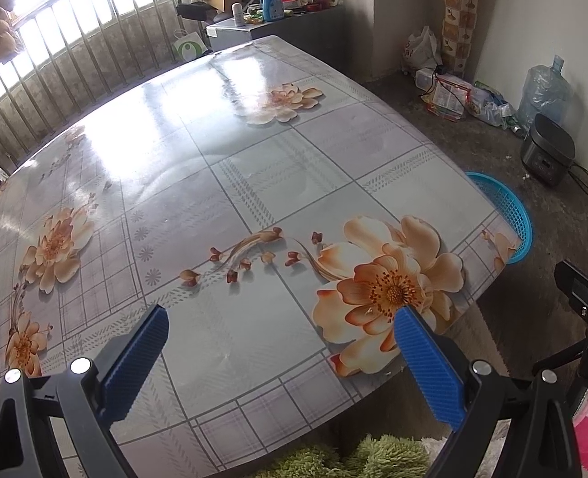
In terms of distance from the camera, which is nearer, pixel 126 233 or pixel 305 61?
pixel 126 233

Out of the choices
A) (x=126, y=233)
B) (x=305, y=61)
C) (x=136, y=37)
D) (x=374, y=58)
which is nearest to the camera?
(x=126, y=233)

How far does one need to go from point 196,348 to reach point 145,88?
0.466 m

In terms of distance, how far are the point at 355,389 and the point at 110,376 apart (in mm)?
132

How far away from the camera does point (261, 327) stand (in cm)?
17.1

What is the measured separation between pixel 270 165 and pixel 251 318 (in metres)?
0.144

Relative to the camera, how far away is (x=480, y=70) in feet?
3.766

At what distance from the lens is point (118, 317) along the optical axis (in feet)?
0.591

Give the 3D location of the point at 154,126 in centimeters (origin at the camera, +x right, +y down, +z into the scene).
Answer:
(-18.9, -15.2, 32.3)

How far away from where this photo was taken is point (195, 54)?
174.1 centimetres

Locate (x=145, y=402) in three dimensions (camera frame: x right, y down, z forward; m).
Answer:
(-0.096, 0.109, 0.142)

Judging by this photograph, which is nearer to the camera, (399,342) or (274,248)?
(399,342)

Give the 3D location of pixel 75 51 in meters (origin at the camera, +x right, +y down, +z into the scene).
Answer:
(-1.598, -1.393, 1.219)

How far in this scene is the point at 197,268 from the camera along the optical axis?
200mm

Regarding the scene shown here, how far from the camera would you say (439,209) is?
21.0cm

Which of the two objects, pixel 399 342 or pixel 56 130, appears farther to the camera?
pixel 56 130

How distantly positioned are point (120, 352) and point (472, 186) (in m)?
0.285

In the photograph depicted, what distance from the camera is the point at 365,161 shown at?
24.8cm

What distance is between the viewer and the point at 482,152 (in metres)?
0.920

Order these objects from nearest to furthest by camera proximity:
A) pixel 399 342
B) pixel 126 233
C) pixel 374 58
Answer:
pixel 399 342
pixel 126 233
pixel 374 58

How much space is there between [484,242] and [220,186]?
23.4 centimetres

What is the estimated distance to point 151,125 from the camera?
327mm

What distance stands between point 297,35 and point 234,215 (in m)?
1.095
